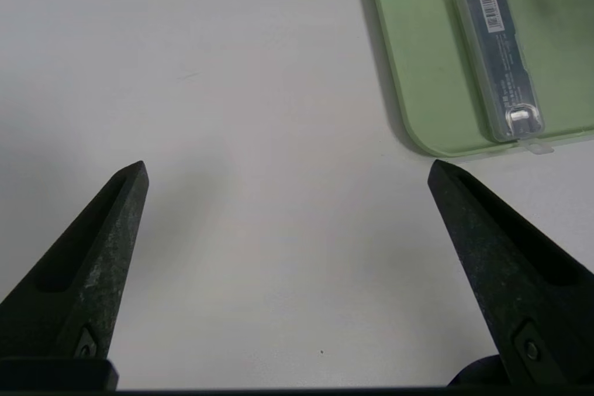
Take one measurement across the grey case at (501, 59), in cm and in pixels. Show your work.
True size ≈ 3.6 cm
Opposite edges: (474, 68), (520, 54)
Apparent size = √((520 − 474)² + (68 − 54)²) = 48 px
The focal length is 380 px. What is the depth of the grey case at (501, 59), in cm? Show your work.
Distance = focal length × true size / apparent size = 380 × 3.6 / 48 = 28.5 cm
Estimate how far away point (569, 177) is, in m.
0.288
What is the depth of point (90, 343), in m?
0.077
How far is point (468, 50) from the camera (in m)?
0.294
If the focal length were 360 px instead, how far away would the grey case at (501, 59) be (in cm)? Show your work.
Distance = focal length × true size / apparent size = 360 × 3.6 / 48 = 27.0 cm
